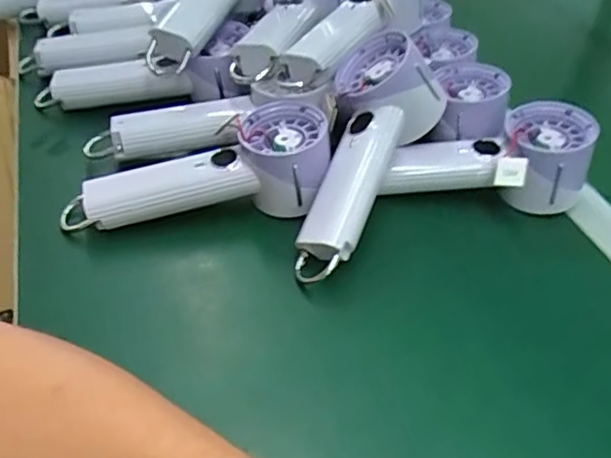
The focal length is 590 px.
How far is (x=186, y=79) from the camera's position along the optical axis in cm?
48.4

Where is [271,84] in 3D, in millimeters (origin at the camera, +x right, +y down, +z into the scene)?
(-26, -110, 449)

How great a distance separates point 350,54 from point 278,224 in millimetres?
141

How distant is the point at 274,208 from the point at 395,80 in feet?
0.41

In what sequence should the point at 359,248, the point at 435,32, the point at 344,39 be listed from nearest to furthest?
the point at 359,248 → the point at 344,39 → the point at 435,32

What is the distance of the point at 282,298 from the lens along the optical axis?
1.248ft

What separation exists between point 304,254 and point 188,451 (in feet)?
0.62

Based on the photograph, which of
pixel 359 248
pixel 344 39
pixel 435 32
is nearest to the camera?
pixel 359 248

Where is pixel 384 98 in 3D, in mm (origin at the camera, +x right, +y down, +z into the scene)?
(55, -91, 414)

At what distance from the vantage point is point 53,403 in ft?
0.81

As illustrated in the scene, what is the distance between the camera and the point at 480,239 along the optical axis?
0.44 m

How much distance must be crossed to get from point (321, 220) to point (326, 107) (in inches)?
3.54

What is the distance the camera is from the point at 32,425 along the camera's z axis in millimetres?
240

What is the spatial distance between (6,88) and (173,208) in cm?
25.8

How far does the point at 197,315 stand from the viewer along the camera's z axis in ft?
1.23

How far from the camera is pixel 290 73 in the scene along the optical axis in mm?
443

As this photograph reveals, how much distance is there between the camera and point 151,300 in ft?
1.27

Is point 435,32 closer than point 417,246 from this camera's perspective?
No

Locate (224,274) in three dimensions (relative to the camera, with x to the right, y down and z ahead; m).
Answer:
(-0.054, 0.031, 0.395)

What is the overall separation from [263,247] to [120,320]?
107 mm

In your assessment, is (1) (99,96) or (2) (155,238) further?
(1) (99,96)

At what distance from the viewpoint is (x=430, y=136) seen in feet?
1.48

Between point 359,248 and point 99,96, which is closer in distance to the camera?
point 359,248
